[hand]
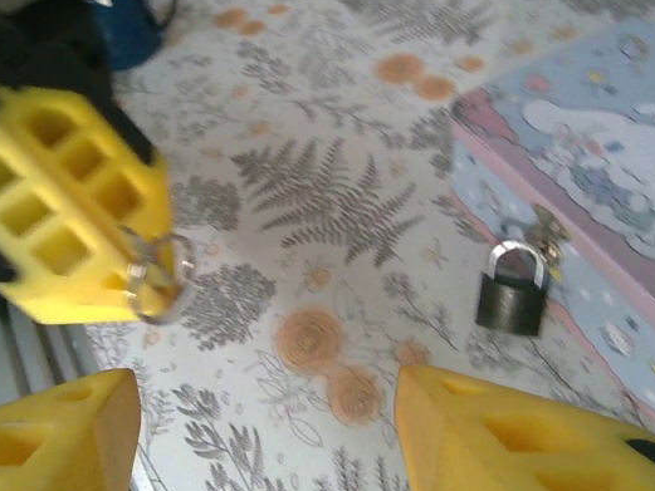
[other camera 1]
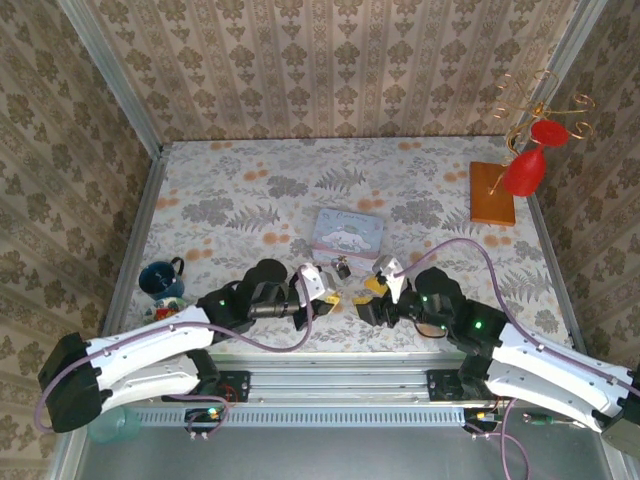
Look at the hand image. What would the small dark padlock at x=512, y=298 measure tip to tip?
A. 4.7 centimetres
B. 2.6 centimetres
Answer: A
